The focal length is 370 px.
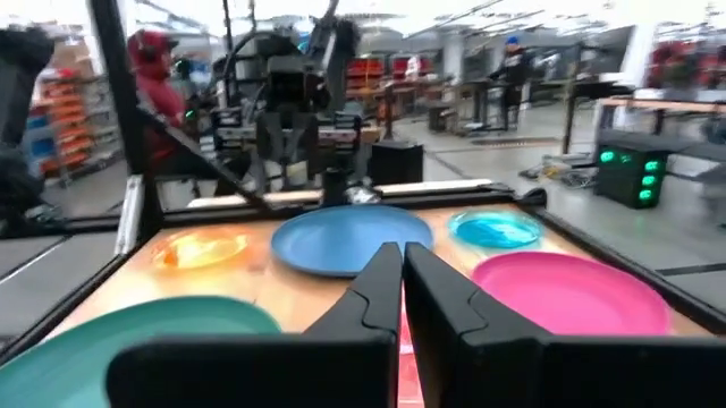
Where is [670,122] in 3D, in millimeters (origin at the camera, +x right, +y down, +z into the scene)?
(2989, -800, 3546)

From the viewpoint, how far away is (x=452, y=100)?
4755mm

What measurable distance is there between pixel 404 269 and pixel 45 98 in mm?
4956

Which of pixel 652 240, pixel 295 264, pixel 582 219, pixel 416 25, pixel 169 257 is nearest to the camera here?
pixel 295 264

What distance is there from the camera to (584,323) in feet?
1.31

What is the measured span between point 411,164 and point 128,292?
2579 mm

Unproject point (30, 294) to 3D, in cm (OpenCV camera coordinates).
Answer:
(-191.6, 51.1, 210.8)

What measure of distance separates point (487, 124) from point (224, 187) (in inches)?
185.82

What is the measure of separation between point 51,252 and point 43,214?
2.61m

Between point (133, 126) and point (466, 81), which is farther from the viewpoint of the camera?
point (466, 81)

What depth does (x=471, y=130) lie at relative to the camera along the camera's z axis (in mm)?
4942

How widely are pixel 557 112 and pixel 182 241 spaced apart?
5.50 m

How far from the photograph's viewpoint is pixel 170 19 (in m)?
3.33

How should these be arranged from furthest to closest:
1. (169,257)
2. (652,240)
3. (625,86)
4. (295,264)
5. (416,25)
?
1. (416,25)
2. (625,86)
3. (652,240)
4. (169,257)
5. (295,264)

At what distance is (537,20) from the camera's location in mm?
4353

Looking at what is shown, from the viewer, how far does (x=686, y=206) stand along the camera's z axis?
11.083 ft

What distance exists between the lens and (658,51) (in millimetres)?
3578

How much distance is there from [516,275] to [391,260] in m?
0.44

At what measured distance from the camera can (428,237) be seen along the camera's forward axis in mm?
586

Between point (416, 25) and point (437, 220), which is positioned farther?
point (416, 25)

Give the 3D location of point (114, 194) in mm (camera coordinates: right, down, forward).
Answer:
(-2294, -102, 3378)

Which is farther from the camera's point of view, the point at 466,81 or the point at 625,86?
the point at 466,81

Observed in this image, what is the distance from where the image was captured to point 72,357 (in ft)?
1.15
